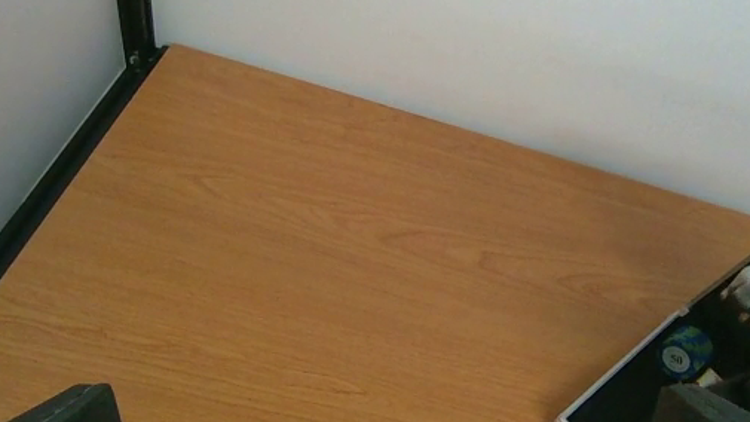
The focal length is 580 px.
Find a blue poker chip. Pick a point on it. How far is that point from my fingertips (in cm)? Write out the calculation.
Where the fingertips would meet: at (386, 420), depth ≈ 9.5 cm
Blue poker chip: at (686, 352), depth ≈ 56.6 cm
Forward = object depth − fingertip depth = 56.6 − 9.5 = 47.1 cm
Right of the fingertips ≈ 29.9 cm
Down from the fingertips ≈ 10.5 cm
Straight-line distance = √(forward² + right² + down²) = √(47.1² + 29.9² + 10.5²) = 56.8 cm
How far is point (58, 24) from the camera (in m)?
0.571
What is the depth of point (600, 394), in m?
0.521
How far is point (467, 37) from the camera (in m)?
0.659
